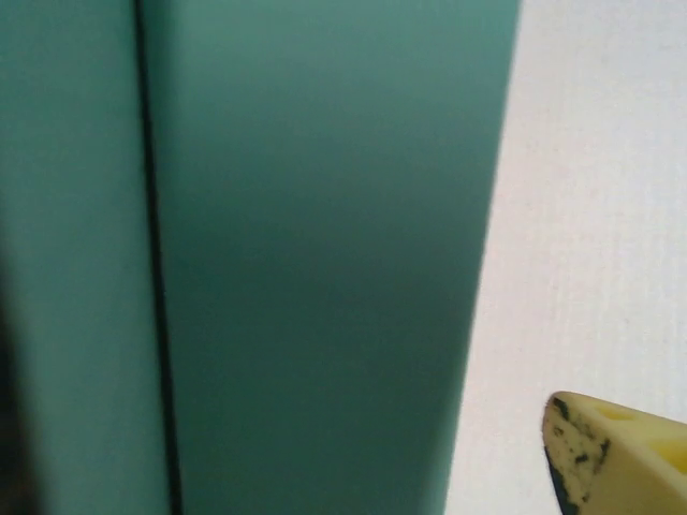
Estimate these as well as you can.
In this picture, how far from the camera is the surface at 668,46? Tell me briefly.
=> The surface at 668,46 appears at a camera distance of 17.1 centimetres.
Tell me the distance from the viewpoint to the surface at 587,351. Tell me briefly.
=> Seen from the camera, the surface at 587,351 lies at a depth of 17.8 centimetres.
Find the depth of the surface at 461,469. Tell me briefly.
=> From the viewpoint of this photo, the surface at 461,469 is 19.9 centimetres away.
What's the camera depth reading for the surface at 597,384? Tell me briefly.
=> The surface at 597,384 appears at a camera distance of 17.6 centimetres.
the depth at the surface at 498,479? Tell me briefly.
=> The surface at 498,479 sits 19.2 centimetres from the camera.
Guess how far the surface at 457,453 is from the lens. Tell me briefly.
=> The camera is separated from the surface at 457,453 by 20.0 centimetres.
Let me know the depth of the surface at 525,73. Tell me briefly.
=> The range from the camera to the surface at 525,73 is 19.6 centimetres.
